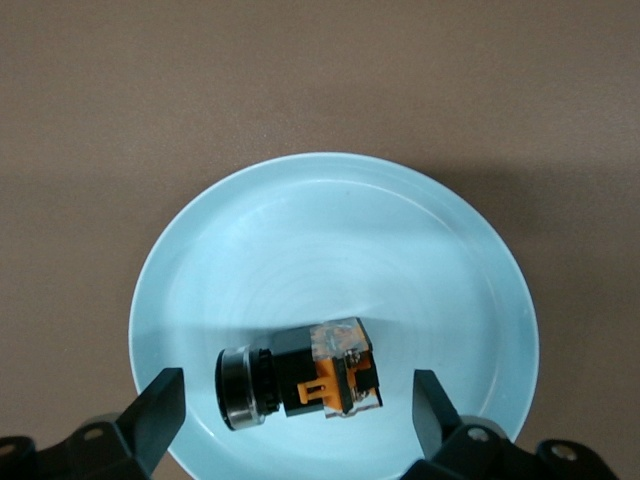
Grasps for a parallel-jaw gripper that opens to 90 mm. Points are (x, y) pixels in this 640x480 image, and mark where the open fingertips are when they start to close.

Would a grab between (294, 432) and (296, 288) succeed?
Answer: Yes

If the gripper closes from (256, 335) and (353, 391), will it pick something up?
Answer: No

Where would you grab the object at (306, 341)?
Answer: [[295, 310], [314, 413]]

